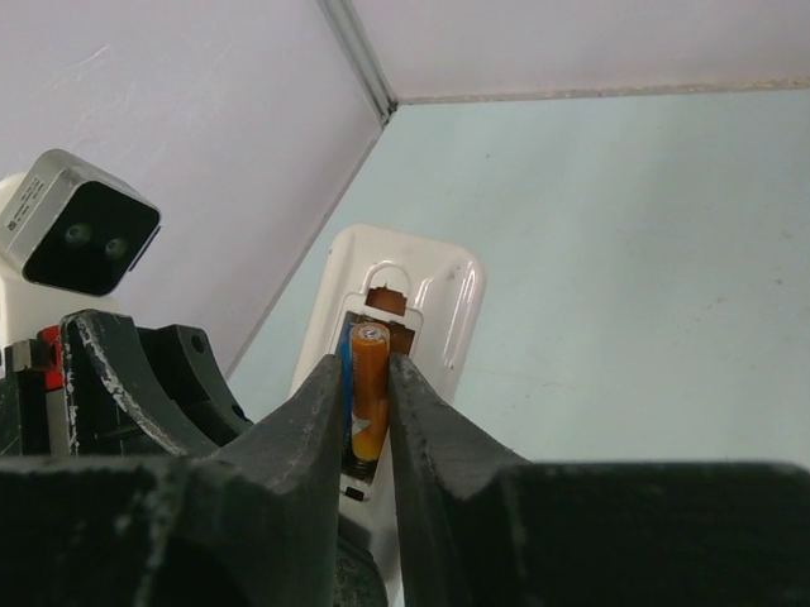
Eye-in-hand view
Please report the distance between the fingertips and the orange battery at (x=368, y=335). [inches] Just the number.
0.6
